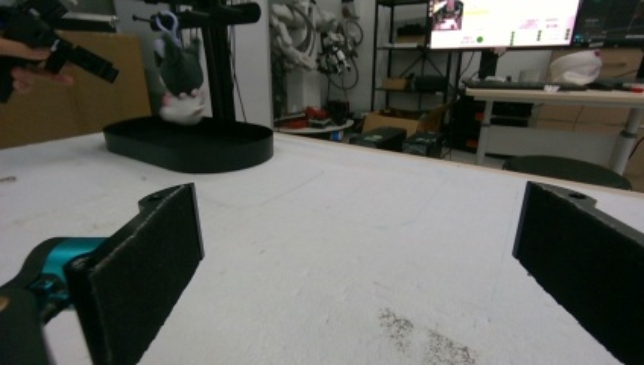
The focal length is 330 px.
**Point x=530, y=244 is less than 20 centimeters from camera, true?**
yes

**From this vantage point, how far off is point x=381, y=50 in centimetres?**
~325.6 centimeters

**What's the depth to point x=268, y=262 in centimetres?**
~22.9 centimeters

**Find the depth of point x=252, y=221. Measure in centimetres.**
~28.5 centimeters

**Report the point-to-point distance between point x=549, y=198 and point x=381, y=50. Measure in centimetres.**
~347.3 centimeters

